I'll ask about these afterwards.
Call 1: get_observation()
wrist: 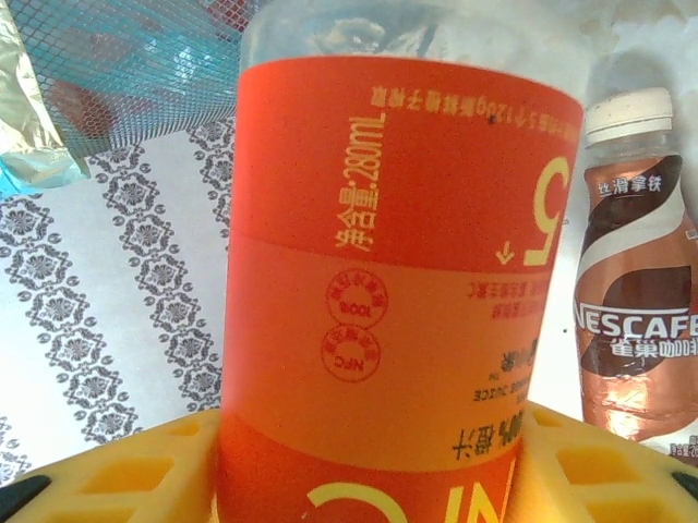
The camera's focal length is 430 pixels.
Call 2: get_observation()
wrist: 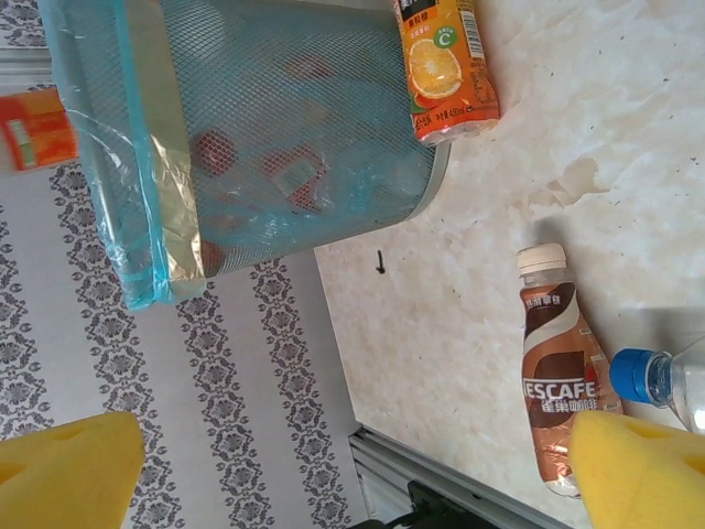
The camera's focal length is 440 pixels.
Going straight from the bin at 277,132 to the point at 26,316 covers 55 cm.
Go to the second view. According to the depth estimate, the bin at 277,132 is 32 cm from the camera.
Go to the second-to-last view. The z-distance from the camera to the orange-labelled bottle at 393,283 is 6 cm.
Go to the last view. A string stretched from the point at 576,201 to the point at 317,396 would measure 62 cm.
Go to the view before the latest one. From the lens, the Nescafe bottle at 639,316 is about 18 cm away.
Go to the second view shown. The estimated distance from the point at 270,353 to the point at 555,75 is 63 cm.
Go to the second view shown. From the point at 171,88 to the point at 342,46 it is 14 cm.
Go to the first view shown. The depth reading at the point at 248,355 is 7 cm.
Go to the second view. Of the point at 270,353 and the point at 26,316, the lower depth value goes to the point at 26,316.
